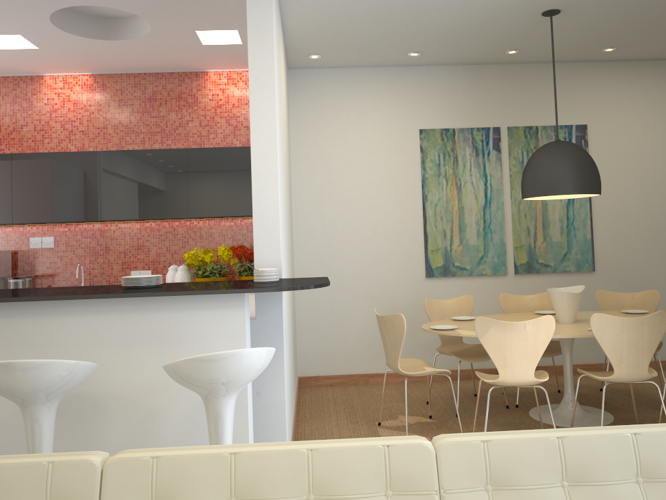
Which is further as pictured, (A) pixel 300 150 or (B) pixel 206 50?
(A) pixel 300 150

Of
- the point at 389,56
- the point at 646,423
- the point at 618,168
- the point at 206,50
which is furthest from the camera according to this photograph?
the point at 618,168

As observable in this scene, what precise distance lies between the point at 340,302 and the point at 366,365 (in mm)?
670

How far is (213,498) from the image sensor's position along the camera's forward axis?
1.40 metres

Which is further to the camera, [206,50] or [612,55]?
[612,55]

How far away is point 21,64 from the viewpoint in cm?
550

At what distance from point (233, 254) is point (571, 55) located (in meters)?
3.88

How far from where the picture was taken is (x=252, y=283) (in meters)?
3.10

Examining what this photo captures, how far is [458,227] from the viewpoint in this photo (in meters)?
5.98

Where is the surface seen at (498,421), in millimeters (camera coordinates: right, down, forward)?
(1270, 1312, 4633)

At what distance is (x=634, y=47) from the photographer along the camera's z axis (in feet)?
18.5

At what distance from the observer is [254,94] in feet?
11.3

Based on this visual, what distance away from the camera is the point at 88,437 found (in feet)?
9.20

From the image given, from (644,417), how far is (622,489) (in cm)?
366

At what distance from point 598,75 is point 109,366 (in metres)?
5.51

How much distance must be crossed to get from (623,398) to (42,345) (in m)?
4.56

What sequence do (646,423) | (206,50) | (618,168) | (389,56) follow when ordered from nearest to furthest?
(646,423)
(206,50)
(389,56)
(618,168)

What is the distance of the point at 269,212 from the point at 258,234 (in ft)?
0.47

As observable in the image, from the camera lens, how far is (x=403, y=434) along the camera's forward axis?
4.41m

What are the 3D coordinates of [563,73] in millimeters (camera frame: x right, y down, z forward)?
(2383, -1816, 6023)

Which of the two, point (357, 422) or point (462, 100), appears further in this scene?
point (462, 100)

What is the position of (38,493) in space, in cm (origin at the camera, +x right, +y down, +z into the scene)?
(-68, 56, 139)

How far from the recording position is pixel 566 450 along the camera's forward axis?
145 cm
